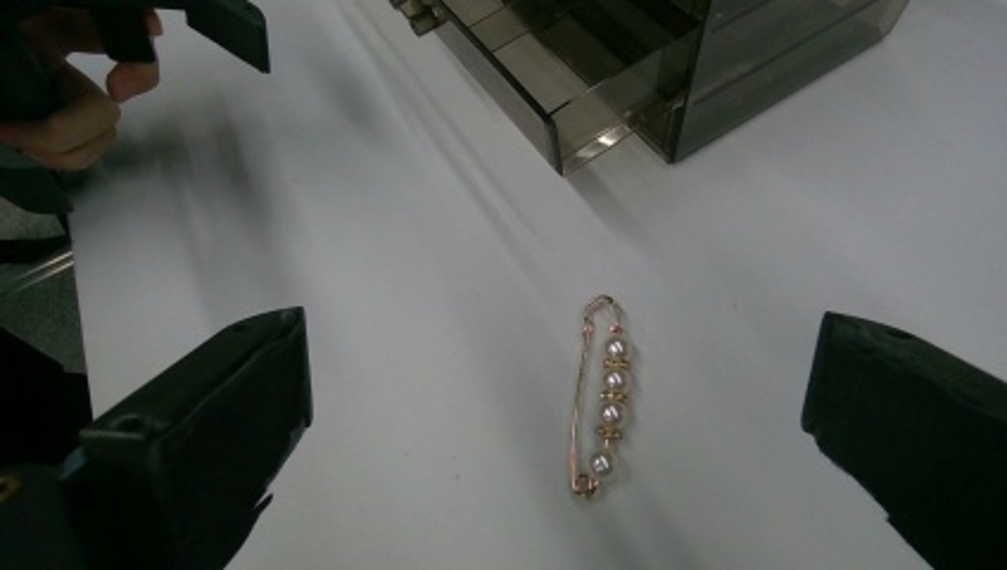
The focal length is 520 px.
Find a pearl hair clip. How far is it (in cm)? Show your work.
Position in the image: (585, 480)
Edge pixels: (588, 498), (613, 300)
Apparent size = √((613 - 588)² + (498 - 300)²) = 200 px
Physical size ≈ 7.7 cm
Depth = focal length × physical size / apparent size = 520 × 7.7 / 200 = 20.0 cm
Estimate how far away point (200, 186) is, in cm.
28.1
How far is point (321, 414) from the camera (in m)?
0.212
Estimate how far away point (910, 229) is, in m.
0.208
